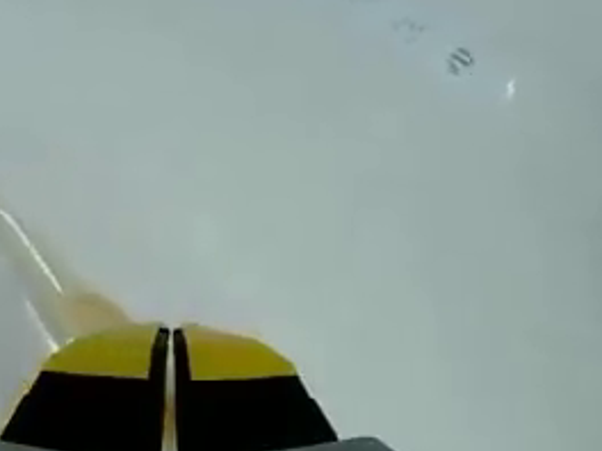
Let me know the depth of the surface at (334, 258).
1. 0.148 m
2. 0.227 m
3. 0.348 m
2.
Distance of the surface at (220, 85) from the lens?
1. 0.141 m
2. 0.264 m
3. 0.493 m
2.
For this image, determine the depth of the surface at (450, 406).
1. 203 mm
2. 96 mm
1.
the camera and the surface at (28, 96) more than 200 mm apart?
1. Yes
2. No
1.
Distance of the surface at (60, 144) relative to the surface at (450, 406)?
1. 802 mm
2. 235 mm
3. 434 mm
2.
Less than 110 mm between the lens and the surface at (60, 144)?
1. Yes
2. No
2.
